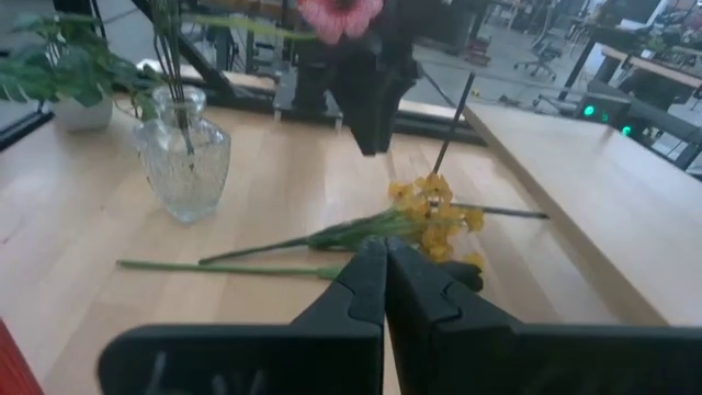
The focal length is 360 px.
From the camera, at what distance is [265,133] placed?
1.848 ft

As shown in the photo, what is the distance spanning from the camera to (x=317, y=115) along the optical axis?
61.3 centimetres

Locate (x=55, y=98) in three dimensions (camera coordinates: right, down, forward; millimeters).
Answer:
(-319, -105, 379)

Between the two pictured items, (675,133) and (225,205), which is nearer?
(225,205)

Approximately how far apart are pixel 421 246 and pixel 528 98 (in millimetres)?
4001

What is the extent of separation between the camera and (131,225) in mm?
350

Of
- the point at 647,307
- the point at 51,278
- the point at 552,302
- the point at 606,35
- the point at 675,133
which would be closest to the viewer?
the point at 647,307

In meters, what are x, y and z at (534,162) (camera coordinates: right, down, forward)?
(0.155, -0.028, 0.297)

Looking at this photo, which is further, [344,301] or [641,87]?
[641,87]

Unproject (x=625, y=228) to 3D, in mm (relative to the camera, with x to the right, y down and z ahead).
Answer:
(182, 22, 232)

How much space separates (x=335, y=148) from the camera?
565 millimetres

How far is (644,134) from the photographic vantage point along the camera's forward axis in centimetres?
281.6

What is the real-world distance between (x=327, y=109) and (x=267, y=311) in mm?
415

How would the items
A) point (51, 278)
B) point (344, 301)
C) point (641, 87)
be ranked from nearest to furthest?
1. point (344, 301)
2. point (51, 278)
3. point (641, 87)

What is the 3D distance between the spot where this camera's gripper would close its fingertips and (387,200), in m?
0.367

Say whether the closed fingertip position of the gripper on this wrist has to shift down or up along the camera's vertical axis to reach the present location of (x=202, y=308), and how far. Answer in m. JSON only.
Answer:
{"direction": "down", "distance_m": 0.074}

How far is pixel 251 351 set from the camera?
1.32 inches

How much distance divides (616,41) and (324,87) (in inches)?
147.57

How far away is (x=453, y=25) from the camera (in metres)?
0.289

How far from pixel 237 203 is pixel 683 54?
3767 millimetres

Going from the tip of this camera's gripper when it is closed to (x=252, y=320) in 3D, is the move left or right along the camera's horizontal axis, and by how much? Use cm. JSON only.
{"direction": "left", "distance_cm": 9.0}

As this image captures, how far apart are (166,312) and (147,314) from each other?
1.3cm

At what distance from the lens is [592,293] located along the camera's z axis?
397 millimetres

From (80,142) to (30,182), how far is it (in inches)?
3.70

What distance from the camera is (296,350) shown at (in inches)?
1.32

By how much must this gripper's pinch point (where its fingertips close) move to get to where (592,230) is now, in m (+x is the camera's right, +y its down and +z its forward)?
(0.142, 0.004, 0.113)

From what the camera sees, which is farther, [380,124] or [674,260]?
[380,124]
